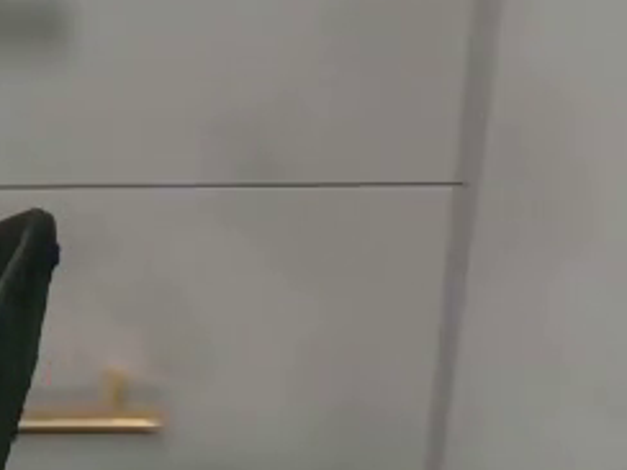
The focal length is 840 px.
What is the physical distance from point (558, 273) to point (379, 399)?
0.116 meters

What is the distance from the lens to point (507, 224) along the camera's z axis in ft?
1.104

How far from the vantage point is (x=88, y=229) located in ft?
1.102

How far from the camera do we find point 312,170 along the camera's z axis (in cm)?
31.6

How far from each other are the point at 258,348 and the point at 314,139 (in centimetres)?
12.2

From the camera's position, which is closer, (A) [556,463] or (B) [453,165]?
(B) [453,165]

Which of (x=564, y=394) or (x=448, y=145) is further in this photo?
(x=564, y=394)

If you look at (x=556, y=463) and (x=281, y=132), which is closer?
(x=281, y=132)

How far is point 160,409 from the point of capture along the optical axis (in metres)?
0.421

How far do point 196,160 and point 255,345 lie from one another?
0.111 m

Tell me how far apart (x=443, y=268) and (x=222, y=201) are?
98 mm

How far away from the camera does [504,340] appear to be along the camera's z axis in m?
0.387

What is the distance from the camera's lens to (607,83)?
0.952ft

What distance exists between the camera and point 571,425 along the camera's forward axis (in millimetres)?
436

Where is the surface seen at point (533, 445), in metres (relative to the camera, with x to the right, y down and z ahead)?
(0.119, 0.114, 0.449)

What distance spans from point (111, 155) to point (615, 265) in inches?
8.31

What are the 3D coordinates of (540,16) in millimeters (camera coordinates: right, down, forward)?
(74, -71, 273)

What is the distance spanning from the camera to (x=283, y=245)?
13.54 inches

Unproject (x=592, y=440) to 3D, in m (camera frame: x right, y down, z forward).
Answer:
(0.149, 0.110, 0.446)

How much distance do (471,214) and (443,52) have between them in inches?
2.98

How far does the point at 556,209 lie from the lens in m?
0.330
